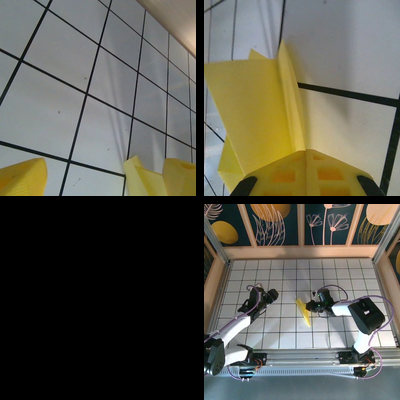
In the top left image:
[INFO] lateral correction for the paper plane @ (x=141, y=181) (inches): right: 2.3
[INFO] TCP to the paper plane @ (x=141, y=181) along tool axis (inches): 4.4
